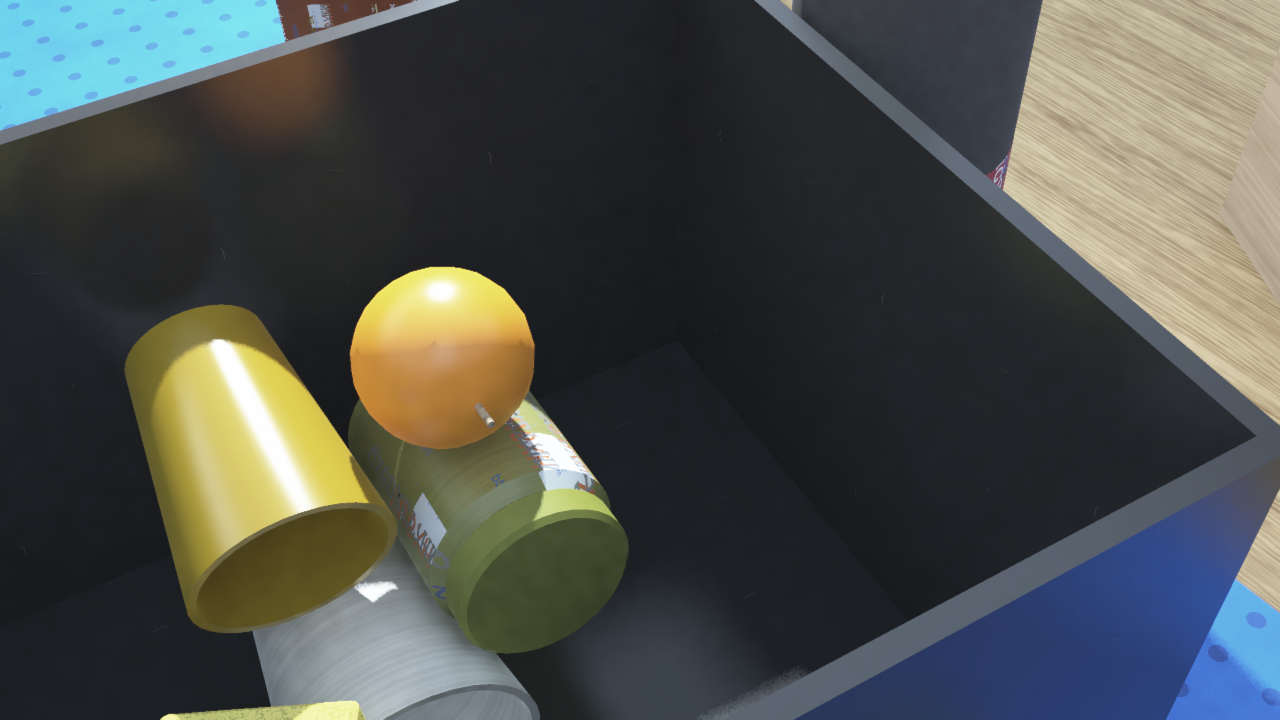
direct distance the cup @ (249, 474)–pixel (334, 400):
155 mm
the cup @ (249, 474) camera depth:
437 mm
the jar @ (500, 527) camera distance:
459 mm
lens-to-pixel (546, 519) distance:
459 mm
